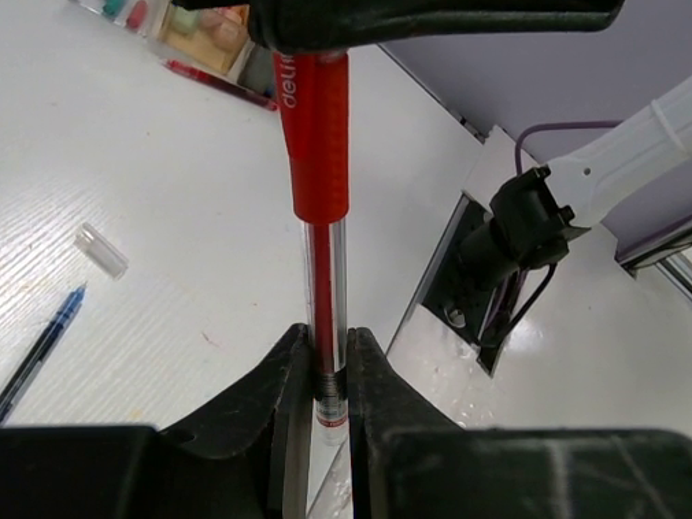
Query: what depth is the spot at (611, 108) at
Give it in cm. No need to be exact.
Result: 73 cm.
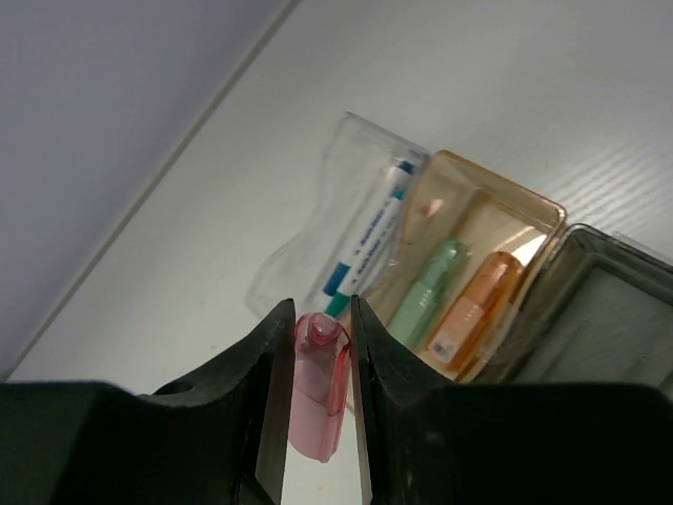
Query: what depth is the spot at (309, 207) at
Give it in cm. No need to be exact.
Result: 38 cm.
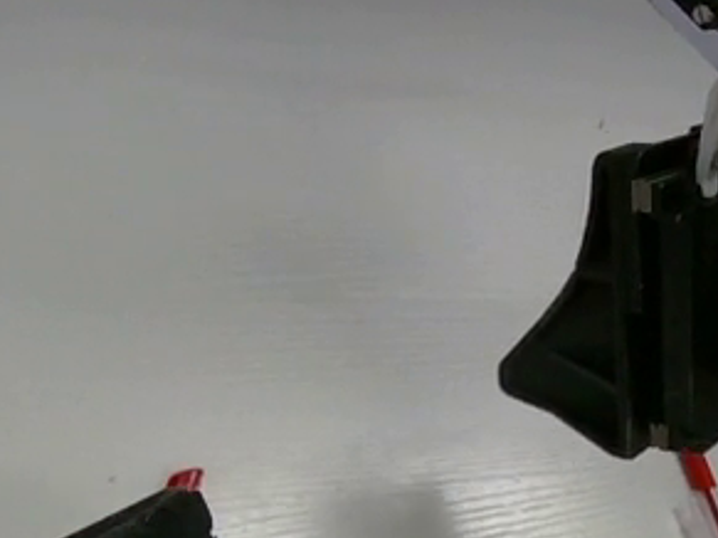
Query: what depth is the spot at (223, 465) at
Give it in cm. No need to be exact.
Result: 41 cm.
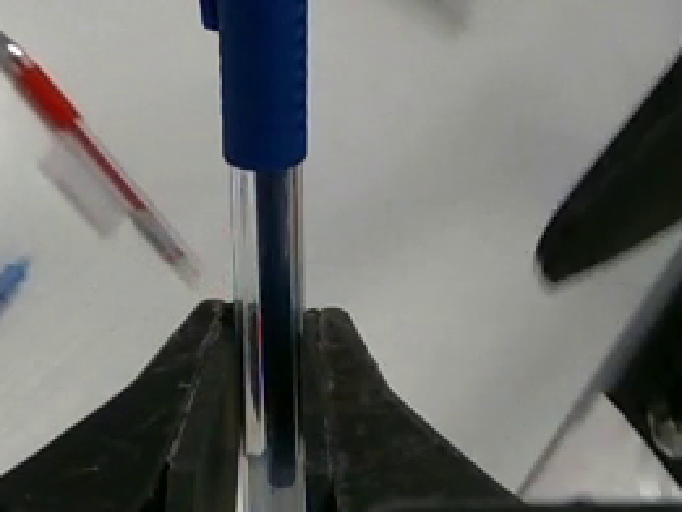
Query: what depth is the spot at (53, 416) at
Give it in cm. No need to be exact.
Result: 38 cm.
